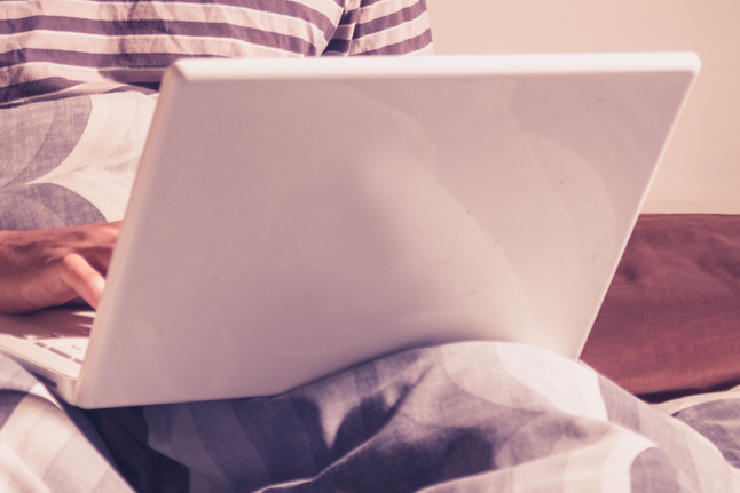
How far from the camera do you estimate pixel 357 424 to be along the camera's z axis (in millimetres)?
696

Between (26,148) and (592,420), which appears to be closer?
(592,420)

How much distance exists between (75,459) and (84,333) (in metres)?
0.13

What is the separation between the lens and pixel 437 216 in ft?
2.17

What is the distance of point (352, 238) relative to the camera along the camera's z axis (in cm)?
64

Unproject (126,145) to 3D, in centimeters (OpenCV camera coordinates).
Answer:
(-19, -8, 96)

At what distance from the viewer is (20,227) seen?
895 millimetres

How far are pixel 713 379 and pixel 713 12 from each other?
947 millimetres

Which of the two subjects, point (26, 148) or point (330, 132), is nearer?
point (330, 132)

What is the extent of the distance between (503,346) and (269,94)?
0.78 feet

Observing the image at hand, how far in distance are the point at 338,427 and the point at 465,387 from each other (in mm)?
74

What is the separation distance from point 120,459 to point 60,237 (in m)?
0.14

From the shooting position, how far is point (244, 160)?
0.58 meters

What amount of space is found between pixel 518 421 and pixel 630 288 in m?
0.59

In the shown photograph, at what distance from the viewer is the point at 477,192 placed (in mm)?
663

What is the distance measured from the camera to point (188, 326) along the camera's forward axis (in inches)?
25.2

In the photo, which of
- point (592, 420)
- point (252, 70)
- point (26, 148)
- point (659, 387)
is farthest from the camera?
point (659, 387)

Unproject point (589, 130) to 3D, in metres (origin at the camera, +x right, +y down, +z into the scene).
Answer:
(0.11, -0.06, 0.67)

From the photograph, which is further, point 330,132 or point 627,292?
point 627,292

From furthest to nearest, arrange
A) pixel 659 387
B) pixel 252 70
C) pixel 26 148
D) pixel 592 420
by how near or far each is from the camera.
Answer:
1. pixel 659 387
2. pixel 26 148
3. pixel 592 420
4. pixel 252 70

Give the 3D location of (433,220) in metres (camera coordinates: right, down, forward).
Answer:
(0.03, -0.01, 0.66)

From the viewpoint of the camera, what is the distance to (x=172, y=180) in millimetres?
571

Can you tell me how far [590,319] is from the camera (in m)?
0.78
